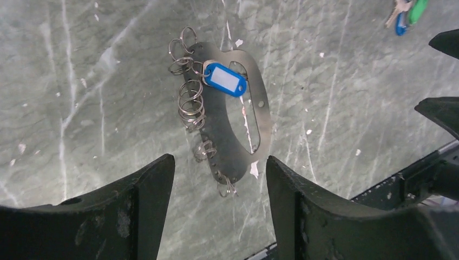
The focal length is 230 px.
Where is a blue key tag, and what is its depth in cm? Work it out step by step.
Position in the image: (223, 79)
Opposite edges: (205, 70), (245, 88)
Size in pixels = sqrt((245 - 205)^2 + (88 - 70)^2) = 44 px
Actual size: about 4.6 cm
Depth = focal length * actual size / size in pixels = 230 * 4.6 / 44 = 24.0 cm
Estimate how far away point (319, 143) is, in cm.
30.7
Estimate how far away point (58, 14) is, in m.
0.171
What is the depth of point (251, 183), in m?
0.275
